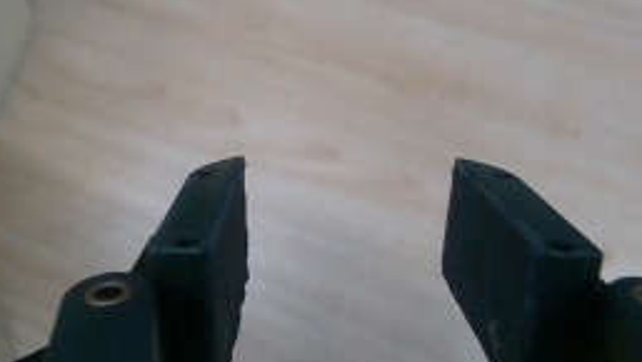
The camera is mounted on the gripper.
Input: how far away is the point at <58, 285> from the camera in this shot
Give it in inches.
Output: That's 8.1 inches.
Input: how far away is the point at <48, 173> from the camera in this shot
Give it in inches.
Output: That's 9.2 inches.
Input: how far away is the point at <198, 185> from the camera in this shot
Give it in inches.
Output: That's 3.7 inches.
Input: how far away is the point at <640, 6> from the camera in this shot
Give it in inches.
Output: That's 12.2 inches.
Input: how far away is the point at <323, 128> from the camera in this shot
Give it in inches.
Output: That's 10.0 inches.
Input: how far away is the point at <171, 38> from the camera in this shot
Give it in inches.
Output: That's 11.3 inches.
